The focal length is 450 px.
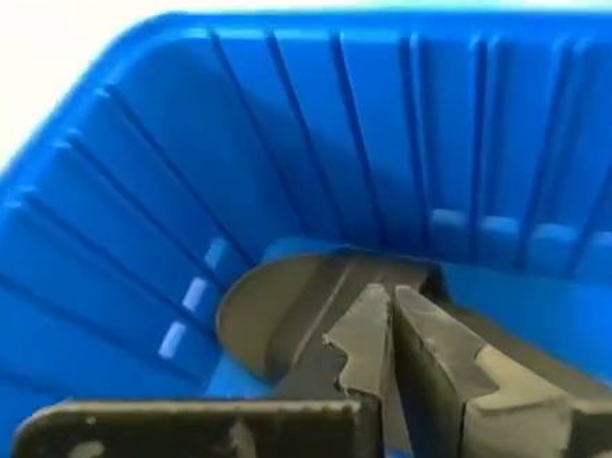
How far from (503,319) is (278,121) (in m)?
0.198

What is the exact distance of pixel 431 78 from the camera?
19.7 cm

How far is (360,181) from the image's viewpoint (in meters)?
0.281

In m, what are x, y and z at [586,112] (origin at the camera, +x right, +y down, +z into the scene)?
(0.120, -0.050, 0.181)

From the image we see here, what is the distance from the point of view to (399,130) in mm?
232

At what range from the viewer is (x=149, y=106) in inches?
9.57

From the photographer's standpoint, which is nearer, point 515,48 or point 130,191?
point 515,48

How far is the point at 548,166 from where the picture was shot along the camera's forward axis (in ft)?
0.706

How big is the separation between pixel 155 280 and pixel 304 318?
3.52 inches

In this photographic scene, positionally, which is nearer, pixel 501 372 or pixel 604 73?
pixel 501 372

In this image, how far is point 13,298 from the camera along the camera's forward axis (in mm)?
197

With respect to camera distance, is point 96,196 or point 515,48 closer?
point 515,48

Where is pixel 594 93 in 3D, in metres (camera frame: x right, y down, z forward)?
(0.118, -0.055, 0.173)

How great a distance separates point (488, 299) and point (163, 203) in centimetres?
22.2

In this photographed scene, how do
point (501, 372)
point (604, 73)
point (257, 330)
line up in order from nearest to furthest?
point (501, 372) → point (604, 73) → point (257, 330)

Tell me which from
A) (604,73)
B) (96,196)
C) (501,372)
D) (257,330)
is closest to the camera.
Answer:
(501,372)

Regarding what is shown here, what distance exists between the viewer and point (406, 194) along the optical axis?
27.6 centimetres

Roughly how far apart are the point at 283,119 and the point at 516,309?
7.89 inches

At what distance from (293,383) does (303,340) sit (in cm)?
21.3

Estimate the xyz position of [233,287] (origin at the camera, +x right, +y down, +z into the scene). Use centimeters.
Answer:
(-5.0, 4.1, 32.5)

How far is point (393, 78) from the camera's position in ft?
0.672

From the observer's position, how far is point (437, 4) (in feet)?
0.568

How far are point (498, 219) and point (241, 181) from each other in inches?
6.60
